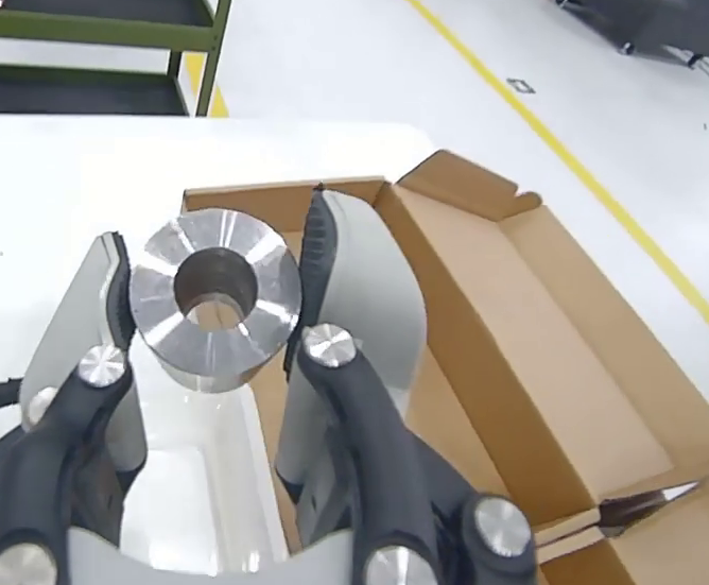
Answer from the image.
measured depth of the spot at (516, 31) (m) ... 2.9
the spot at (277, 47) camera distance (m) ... 1.9
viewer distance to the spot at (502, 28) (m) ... 2.8
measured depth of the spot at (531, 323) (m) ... 0.5
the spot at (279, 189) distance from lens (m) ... 0.5
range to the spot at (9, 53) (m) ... 1.4
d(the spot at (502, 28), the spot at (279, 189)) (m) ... 2.9
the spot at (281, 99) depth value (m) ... 1.7
